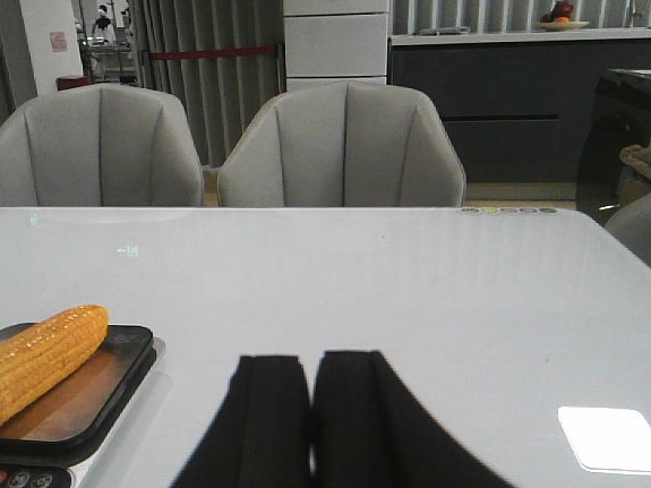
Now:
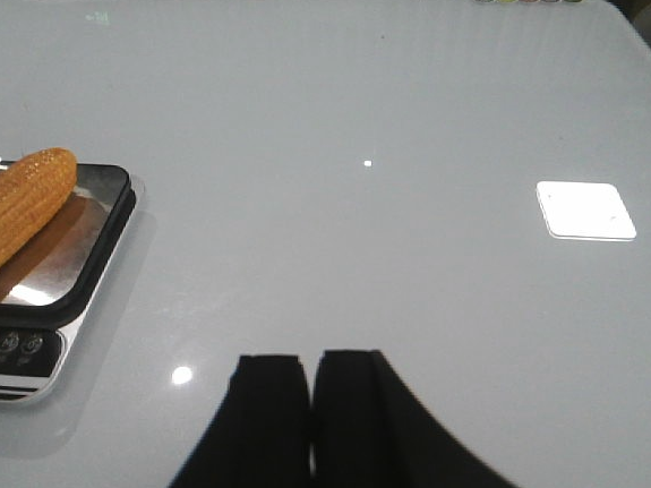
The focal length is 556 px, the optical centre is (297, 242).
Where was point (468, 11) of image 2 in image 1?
[457, 221]
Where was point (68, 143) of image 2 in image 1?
hidden
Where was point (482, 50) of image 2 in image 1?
[473, 248]
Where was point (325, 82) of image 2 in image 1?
[333, 270]
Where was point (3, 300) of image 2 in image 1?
[22, 437]
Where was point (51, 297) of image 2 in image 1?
[68, 434]
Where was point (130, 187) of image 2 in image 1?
[152, 345]
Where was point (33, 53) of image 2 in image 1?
[77, 250]
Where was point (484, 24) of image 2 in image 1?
[472, 229]
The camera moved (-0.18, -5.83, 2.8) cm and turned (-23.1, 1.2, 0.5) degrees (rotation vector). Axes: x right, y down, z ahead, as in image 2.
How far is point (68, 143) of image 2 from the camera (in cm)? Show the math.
Same point in image 1: hidden, so can't triangulate
Depth by eye ≈ 52.7 cm
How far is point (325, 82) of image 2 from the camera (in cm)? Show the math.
Same point in image 1: (333, 270)
Lens distortion: small
Without the rotation = (333, 270) rotated by (23.1, -1.2, -0.5) degrees = (322, 37)
Disparity in y = 37 - 82 = -45 px
Pixels from centre = 37 - 242 = -205 px
Depth = (focal length · move down - pixels from centre · move ahead) / disparity = (556 · (-5.83) - (-205) · 2.8) / (-45) = (-3241.48 - (-574)) / (-45) = -2667.48 / (-45) = 59.3 cm
